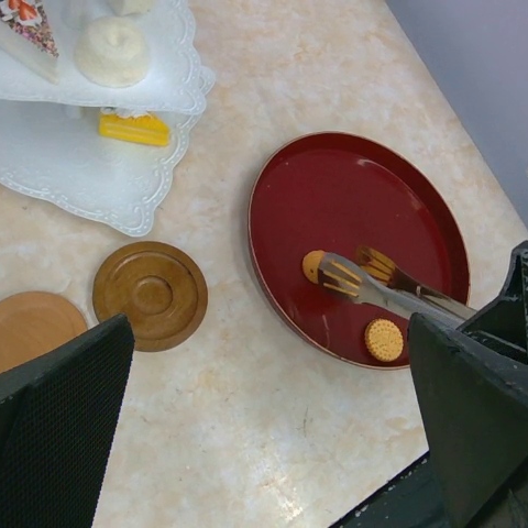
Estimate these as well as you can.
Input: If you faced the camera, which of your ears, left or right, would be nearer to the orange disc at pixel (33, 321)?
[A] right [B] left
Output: A
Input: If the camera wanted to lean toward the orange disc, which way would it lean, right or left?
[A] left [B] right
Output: A
